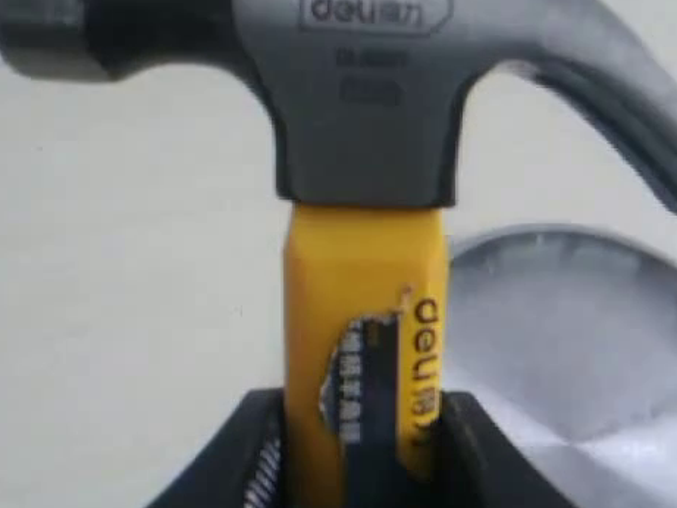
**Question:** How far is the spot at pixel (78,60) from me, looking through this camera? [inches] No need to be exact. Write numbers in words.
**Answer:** four inches

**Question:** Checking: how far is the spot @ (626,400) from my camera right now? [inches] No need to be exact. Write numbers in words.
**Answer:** thirteen inches

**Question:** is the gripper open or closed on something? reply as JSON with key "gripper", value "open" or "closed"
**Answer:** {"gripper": "closed"}

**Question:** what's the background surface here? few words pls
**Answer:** plain off-white surface

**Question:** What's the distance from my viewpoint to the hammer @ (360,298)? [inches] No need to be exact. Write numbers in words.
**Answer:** four inches

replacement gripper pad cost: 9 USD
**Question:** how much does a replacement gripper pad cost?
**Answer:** A replacement gripper pad costs 9 USD.

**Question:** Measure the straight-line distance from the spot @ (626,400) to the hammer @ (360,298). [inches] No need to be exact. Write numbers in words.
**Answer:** eleven inches

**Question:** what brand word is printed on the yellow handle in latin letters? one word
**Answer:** deli

